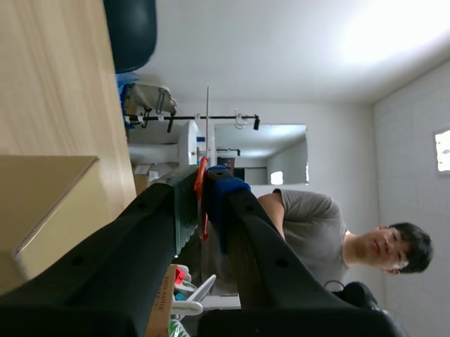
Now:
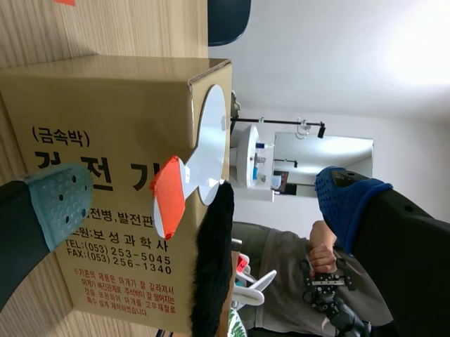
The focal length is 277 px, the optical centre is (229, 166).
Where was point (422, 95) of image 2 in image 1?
[344, 82]
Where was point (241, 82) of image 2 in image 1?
[175, 77]
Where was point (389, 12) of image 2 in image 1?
[306, 10]
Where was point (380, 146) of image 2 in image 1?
[314, 130]
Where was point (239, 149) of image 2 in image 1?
[180, 145]
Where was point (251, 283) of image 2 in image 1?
[191, 292]
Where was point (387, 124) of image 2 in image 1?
[318, 109]
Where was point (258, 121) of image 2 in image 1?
[194, 118]
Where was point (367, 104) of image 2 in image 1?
[298, 92]
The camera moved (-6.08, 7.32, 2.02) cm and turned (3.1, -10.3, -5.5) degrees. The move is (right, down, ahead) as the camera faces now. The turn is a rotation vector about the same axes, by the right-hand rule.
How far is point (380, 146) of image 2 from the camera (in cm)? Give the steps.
Match in image 1: (314, 130)
Lens distortion: small
Without the rotation = (314, 130) rotated by (-3.1, 10.3, 5.5) degrees = (374, 154)
Disparity in y = 154 − 146 = 8 px, too small to triangulate
Estimated depth ≈ 241.2 cm
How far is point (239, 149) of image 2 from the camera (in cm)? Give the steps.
Match in image 1: (180, 145)
Lens distortion: small
Without the rotation = (180, 145) rotated by (-3.1, 10.3, 5.5) degrees = (232, 158)
Disparity in y = 158 − 149 = 9 px, too small to triangulate
Estimated depth ≈ 227.0 cm
